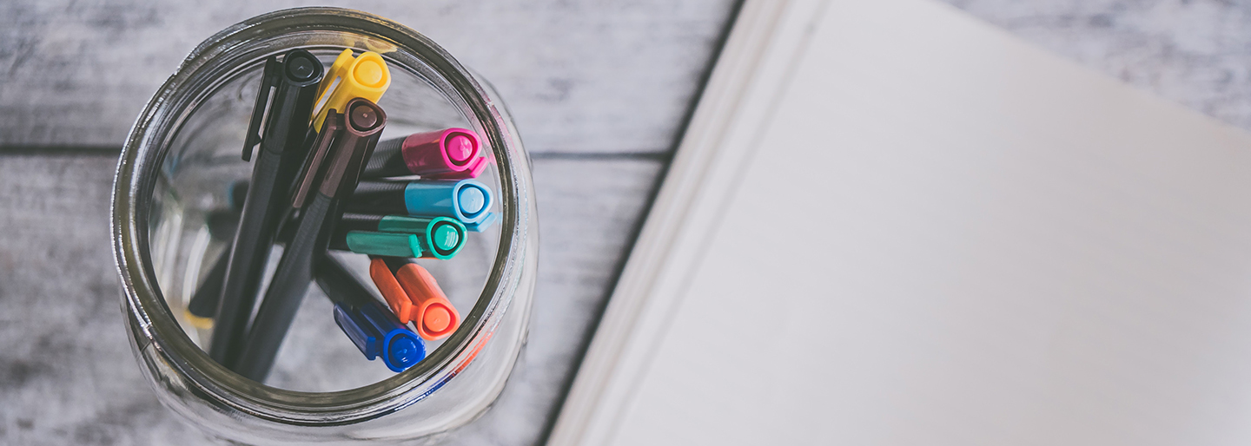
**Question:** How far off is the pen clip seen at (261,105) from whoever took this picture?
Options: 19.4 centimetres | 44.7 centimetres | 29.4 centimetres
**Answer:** 19.4 centimetres

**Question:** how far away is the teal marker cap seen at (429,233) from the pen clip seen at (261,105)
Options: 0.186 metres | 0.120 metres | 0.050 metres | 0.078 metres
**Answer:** 0.050 metres

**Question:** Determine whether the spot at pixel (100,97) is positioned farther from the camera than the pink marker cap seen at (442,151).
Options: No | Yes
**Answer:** Yes

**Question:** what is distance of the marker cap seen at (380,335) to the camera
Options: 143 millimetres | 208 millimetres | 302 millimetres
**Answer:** 208 millimetres

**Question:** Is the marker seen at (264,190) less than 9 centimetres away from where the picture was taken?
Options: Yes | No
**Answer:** No

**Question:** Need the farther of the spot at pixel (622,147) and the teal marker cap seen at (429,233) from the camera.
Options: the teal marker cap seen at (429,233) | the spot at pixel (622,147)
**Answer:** the spot at pixel (622,147)

